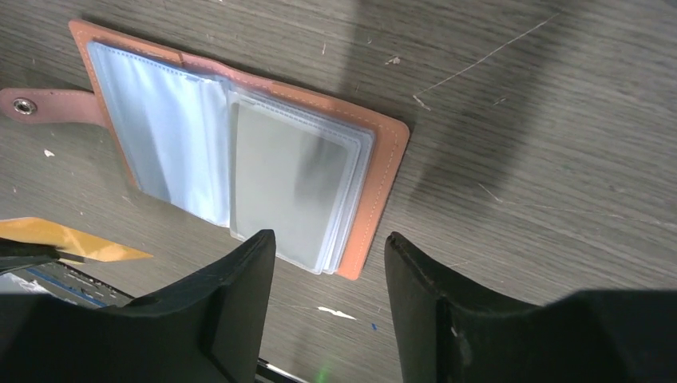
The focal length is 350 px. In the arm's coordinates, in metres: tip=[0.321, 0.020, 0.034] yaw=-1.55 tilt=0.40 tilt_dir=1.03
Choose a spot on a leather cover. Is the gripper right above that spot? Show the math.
Leather cover: pixel (391, 131)
Going straight down, the gripper lands at: (339, 215)
Offset right in the image ≈ 0.019 m
Offset up in the image ≈ 0.045 m
Image right, in the arm's axes = (cos(yaw), sin(yaw)) = (cos(-1.55), sin(-1.55)) = (0.021, -1.000)
Image up, in the arm's axes = (-sin(yaw), cos(yaw)) = (1.000, 0.021)
Move = offset right · image right + offset up · image up = 0.019 · (0.021, -1.000) + 0.045 · (1.000, 0.021) = (0.045, -0.018) m
New position = tip + move = (0.321, 0.020) + (0.045, -0.018) = (0.366, 0.002) m
Distance to move = √(0.045² + (-0.018)²) = 0.048 m
Lined up (within 0.02 m)? 0.048 ≥ 0.02, so no
